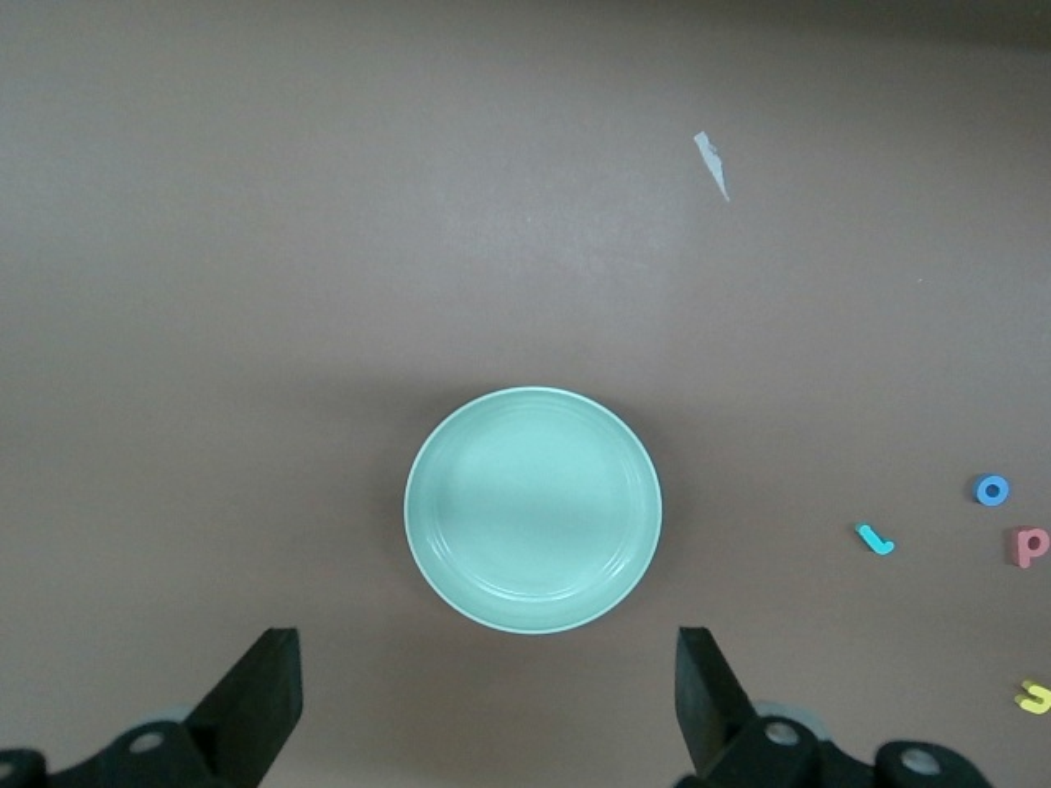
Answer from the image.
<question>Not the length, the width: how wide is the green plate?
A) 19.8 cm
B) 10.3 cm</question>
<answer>A</answer>
